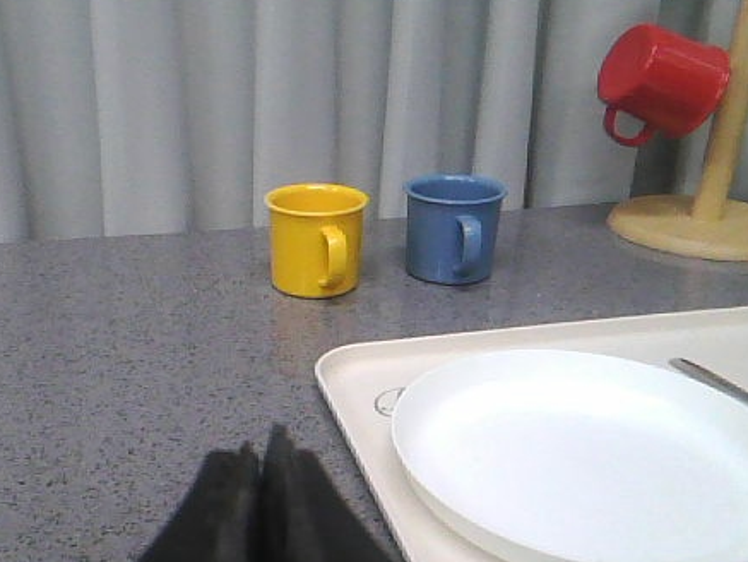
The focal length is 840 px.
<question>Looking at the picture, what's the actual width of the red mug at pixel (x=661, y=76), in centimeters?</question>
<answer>9.4 cm</answer>
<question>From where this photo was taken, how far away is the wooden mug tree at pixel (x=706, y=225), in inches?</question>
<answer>28.9 in</answer>
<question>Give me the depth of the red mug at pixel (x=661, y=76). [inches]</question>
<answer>25.8 in</answer>
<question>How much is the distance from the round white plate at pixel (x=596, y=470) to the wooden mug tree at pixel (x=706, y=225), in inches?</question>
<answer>16.4 in</answer>
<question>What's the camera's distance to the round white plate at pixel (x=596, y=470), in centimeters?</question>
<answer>41.9 cm</answer>
